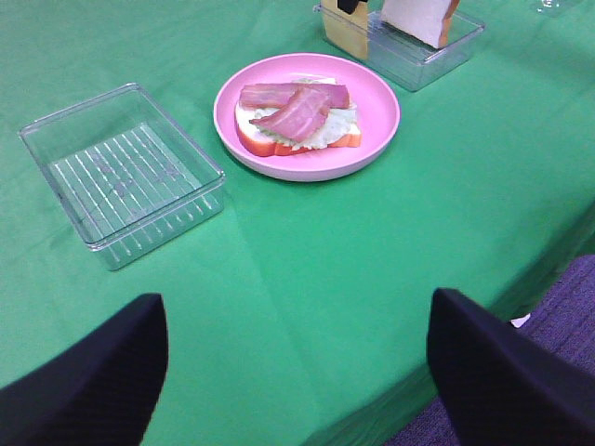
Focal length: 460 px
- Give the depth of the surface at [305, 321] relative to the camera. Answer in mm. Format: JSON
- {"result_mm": 385}
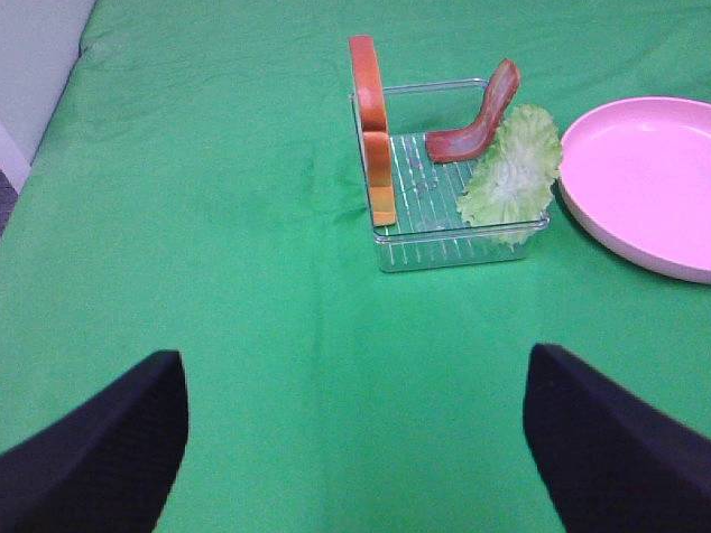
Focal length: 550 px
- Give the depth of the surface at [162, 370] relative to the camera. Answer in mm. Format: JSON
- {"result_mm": 106}
